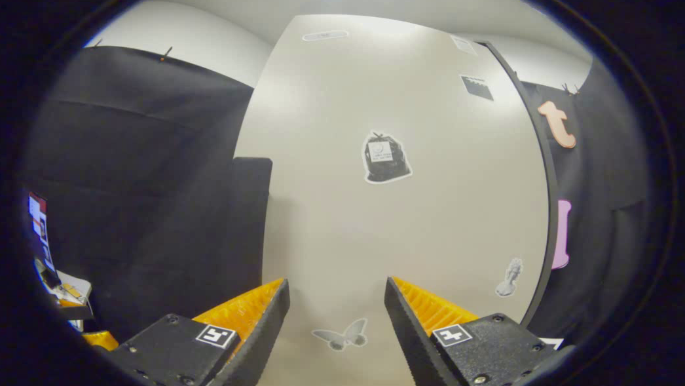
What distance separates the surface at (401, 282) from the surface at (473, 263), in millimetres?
76 mm
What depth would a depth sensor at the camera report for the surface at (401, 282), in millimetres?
131 mm
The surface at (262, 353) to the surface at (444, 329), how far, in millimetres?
88 mm
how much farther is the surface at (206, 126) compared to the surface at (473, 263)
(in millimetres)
116 mm
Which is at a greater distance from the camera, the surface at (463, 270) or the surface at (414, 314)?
The surface at (463, 270)
